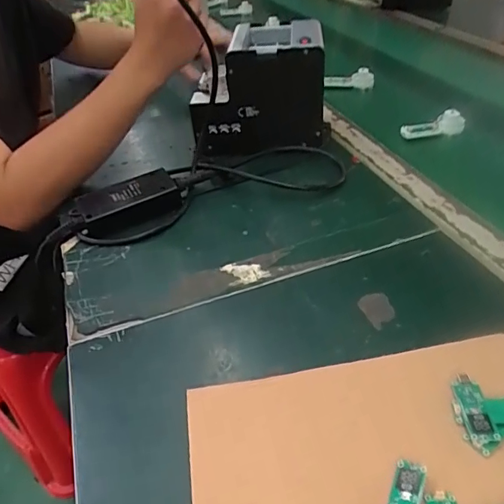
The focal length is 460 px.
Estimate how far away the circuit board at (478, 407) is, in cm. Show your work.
Edges: (469, 378), (469, 440)
True size ≈ 4.5 cm
Size in pixels = 440 - 378 = 62 px
Depth = focal length * true size / size in pixels = 460 * 4.5 / 62 = 33.4 cm
